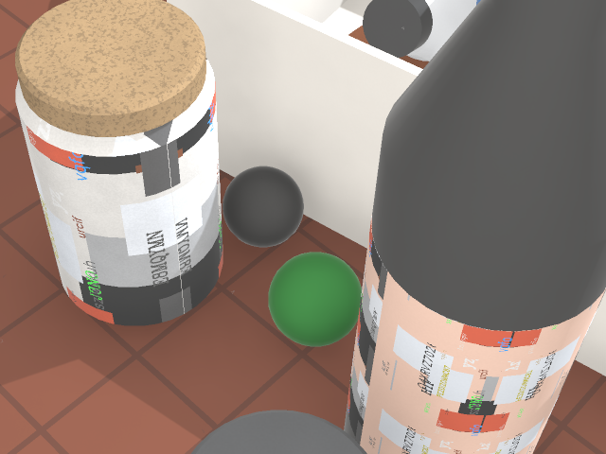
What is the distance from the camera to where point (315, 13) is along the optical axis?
593 millimetres

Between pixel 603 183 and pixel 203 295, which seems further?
pixel 203 295

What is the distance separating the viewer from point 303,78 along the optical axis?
1.453 ft

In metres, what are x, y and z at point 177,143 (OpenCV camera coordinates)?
(-0.048, -0.032, 0.379)

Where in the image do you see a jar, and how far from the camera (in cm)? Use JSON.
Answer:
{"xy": [124, 155], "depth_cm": 37.1}

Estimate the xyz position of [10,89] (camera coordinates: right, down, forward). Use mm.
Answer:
(-166, -78, 564)

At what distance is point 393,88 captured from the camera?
41.4 centimetres

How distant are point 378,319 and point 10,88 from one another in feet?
1.079

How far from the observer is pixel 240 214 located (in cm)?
46.9

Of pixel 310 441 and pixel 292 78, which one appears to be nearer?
pixel 310 441

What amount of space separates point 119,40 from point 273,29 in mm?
78

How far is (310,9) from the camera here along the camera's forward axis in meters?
0.584

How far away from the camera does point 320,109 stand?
44.9 centimetres

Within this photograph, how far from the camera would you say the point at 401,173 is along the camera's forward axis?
0.270 metres

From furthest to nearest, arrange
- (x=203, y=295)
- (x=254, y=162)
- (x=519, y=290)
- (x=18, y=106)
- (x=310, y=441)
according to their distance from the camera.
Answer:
1. (x=254, y=162)
2. (x=203, y=295)
3. (x=18, y=106)
4. (x=310, y=441)
5. (x=519, y=290)

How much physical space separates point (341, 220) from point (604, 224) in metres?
0.243

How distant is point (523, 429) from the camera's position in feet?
1.113

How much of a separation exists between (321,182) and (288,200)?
23mm
